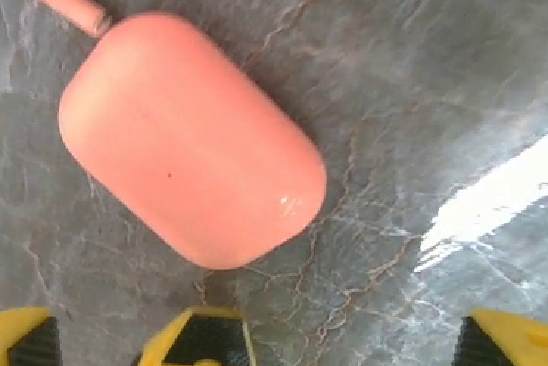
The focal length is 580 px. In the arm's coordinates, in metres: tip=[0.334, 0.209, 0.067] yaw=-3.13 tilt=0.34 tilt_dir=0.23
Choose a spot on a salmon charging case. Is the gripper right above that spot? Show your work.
Salmon charging case: pixel (167, 123)
Spot straight below the gripper: (312, 206)
Error right in the picture ≈ -0.030 m
Error up in the picture ≈ 0.017 m
Picture right, in the arm's axes = (cos(yaw), sin(yaw)) = (cos(-3.13), sin(-3.13)) = (-1.000, -0.012)
Picture up, in the arm's axes = (-sin(yaw), cos(yaw)) = (0.012, -1.000)
Move = error right × picture right + error up × picture up = -0.030 × (-1.000, -0.012) + 0.017 × (0.012, -1.000) = (0.030, -0.017) m
Goal = tip + move = (0.334, 0.209) + (0.030, -0.017) = (0.364, 0.192) m
Distance to move = √(0.030² + (-0.017)²) = 0.034 m
Lined up (within 0.02 m)? 0.034 ≥ 0.02, so no
